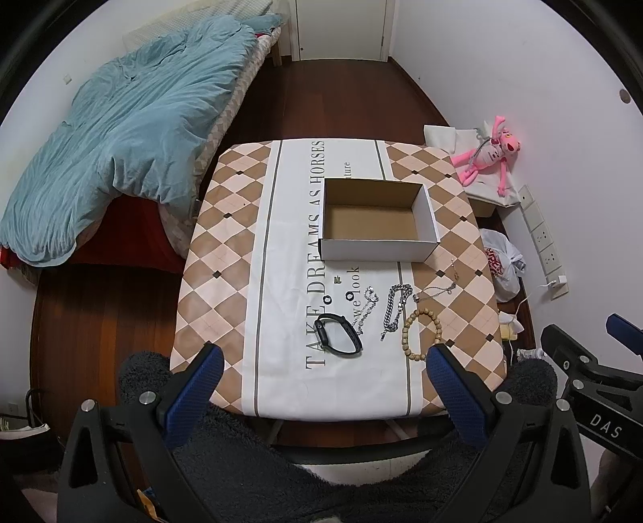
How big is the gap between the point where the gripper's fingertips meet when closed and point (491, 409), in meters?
0.09

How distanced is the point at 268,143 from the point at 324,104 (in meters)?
1.13

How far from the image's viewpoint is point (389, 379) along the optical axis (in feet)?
1.09

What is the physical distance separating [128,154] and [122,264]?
482 mm

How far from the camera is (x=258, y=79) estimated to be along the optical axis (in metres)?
1.54

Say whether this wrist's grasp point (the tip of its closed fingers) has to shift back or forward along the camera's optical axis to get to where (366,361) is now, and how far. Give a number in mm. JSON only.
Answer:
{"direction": "forward", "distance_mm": 213}

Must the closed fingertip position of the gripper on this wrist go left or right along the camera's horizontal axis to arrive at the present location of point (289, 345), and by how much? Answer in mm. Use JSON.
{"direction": "left", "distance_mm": 51}

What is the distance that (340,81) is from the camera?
58.95 inches

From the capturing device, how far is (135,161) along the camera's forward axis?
1.167 ft

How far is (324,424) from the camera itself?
2.186ft

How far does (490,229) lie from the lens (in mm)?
828

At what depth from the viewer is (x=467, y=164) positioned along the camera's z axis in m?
0.83

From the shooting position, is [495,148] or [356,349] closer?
[356,349]

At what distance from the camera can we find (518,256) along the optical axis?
690 mm

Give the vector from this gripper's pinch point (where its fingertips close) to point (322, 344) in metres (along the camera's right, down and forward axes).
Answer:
(-0.001, 0.069, 0.219)

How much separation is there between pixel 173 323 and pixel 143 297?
8.21 inches

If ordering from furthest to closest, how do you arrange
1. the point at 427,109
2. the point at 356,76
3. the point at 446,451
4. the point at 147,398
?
the point at 356,76
the point at 427,109
the point at 446,451
the point at 147,398

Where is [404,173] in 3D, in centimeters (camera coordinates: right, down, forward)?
(17.4, -21.6, 48.4)

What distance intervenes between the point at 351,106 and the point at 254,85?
868 millimetres

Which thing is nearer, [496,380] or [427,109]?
[496,380]

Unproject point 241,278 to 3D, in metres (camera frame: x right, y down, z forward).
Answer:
(-0.136, 0.008, 0.394)

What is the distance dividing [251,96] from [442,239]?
5.731 ft

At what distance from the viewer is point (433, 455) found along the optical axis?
0.899 feet

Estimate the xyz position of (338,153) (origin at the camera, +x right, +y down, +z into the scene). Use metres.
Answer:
(0.034, -0.271, 0.508)

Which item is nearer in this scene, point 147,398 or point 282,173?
point 147,398

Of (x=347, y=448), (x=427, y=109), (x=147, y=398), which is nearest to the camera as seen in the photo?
(x=147, y=398)

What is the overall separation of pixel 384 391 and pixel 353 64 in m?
2.52
